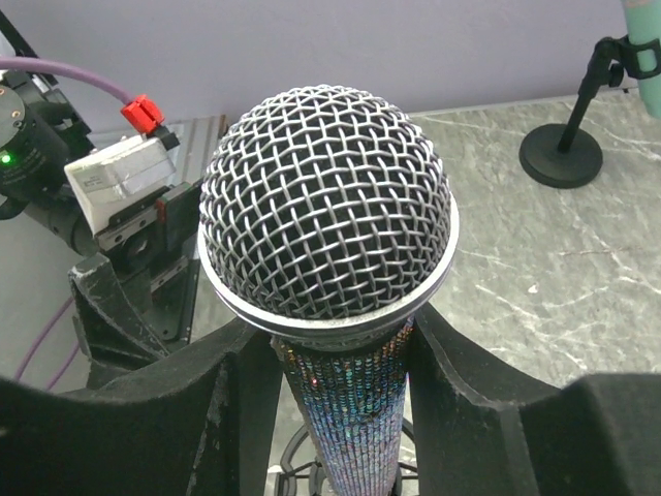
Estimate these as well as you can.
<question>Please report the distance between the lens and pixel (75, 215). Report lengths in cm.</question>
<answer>Depth: 33.5 cm.</answer>
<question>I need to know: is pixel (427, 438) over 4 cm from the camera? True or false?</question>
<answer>true</answer>
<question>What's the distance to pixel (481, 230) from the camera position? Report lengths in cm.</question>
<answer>59.5 cm or so.</answer>
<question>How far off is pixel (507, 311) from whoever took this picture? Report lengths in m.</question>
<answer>Pixel (507, 311) sits about 0.533 m away.</answer>
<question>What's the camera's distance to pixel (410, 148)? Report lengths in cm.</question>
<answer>8.5 cm.</answer>
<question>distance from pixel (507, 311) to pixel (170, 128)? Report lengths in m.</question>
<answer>The distance is about 0.617 m.</answer>
